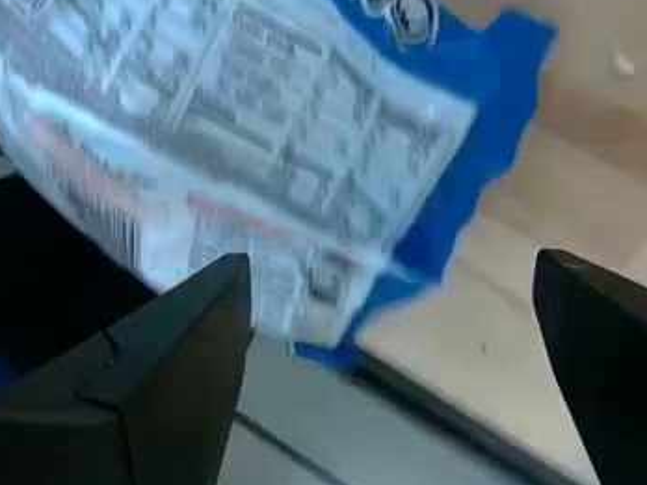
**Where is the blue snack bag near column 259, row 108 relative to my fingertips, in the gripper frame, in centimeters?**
left: 2.8 centimeters; up: 2.7 centimeters; forward: 2.0 centimeters

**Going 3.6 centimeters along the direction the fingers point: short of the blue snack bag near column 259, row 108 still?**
no

